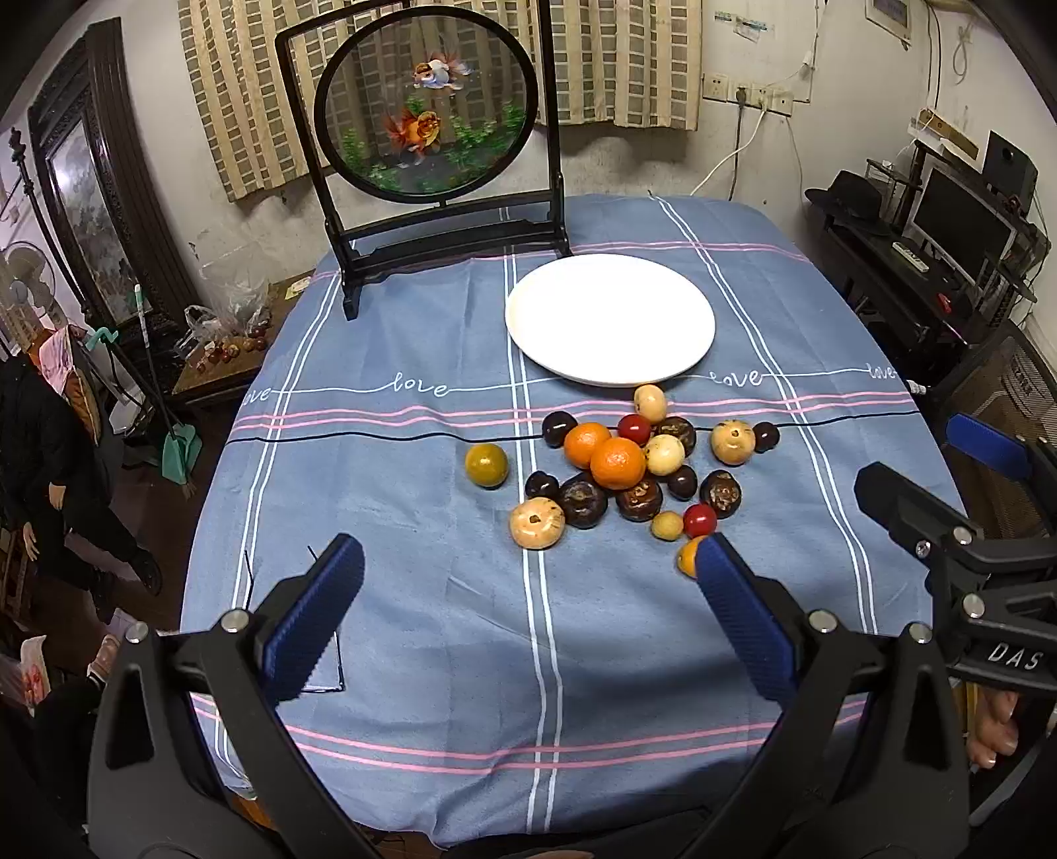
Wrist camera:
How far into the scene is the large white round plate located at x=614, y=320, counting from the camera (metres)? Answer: 0.497 m
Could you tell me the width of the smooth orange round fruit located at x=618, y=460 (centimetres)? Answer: 4.6 cm
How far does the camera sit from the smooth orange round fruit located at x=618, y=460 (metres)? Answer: 0.324 m
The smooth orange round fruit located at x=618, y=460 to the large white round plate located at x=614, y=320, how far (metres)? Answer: 0.237 m
